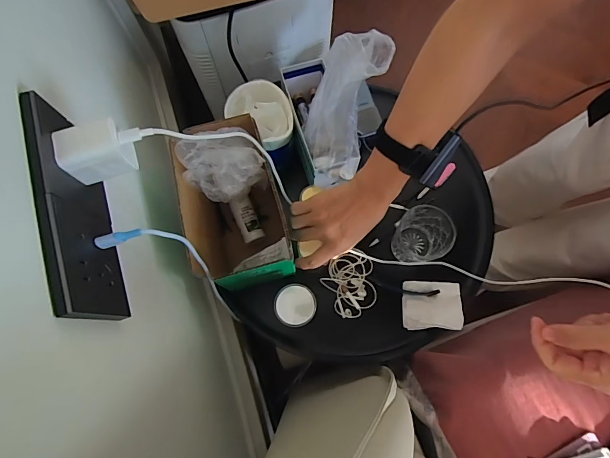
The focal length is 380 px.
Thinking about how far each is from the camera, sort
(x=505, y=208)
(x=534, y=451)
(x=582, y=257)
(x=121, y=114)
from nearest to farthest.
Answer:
(x=534, y=451)
(x=582, y=257)
(x=121, y=114)
(x=505, y=208)

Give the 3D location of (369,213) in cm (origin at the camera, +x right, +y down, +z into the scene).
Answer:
(8.0, -2.0, 47.3)

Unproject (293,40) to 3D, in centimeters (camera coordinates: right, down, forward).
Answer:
(-2.2, -35.2, 71.6)

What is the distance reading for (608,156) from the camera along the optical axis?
23.02 inches

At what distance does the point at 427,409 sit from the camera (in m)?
0.482

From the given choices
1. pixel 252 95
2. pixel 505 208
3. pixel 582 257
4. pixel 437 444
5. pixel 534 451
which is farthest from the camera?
pixel 505 208

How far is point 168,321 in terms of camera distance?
0.537m

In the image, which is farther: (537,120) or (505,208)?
(537,120)

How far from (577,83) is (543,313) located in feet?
3.168

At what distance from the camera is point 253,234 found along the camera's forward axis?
0.626 metres

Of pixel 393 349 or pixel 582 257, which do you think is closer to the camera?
pixel 393 349

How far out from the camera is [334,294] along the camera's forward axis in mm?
636

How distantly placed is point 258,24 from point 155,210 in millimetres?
358

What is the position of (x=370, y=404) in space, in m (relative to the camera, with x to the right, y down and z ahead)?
(0.079, 0.211, 0.462)

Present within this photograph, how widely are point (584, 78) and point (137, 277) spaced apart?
138.9cm

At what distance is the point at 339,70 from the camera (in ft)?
1.748

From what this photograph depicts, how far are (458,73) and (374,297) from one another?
38.4 centimetres

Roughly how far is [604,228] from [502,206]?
1.166 ft

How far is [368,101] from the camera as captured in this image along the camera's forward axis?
0.686 m

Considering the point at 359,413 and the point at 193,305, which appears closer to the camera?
the point at 359,413

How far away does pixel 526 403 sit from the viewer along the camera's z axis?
443 mm

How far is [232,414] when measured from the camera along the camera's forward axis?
1.896 ft

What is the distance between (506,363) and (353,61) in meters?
0.445
